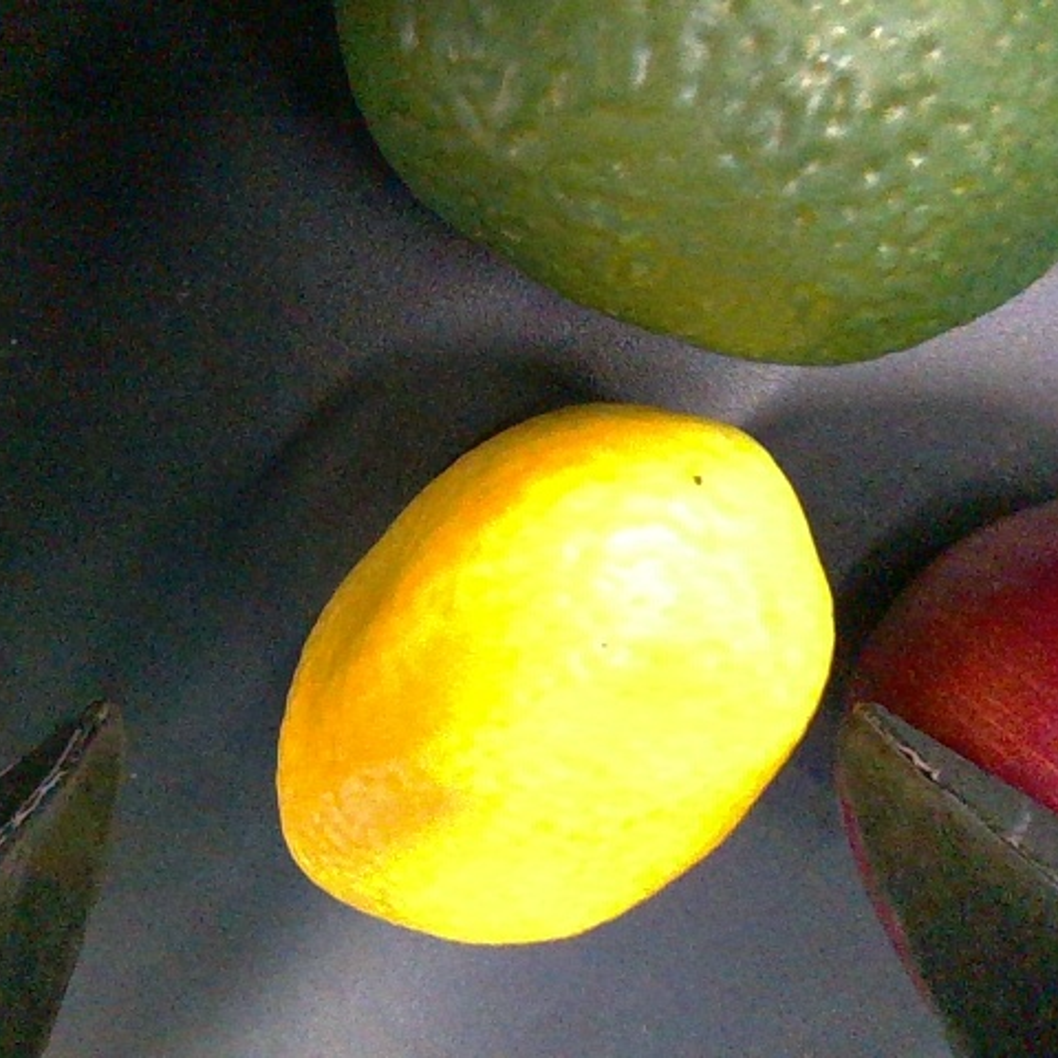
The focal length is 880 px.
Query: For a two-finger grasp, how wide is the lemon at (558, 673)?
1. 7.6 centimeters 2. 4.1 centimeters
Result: 1.
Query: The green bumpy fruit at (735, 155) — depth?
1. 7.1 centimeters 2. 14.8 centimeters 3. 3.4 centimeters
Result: 1.
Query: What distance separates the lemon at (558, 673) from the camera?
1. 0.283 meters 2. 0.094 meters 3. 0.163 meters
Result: 2.
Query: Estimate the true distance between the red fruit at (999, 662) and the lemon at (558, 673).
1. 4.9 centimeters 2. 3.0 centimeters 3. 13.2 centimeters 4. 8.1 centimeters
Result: 1.
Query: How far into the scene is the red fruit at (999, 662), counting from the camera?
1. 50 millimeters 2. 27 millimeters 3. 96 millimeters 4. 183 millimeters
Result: 3.
